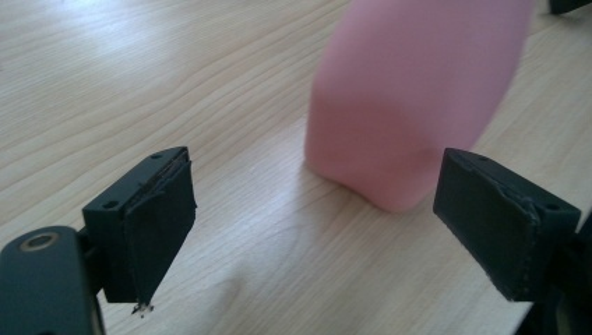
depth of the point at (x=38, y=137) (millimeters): 174
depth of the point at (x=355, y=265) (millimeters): 148
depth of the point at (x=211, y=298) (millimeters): 137
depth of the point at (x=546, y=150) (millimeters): 191
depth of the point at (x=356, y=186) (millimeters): 157
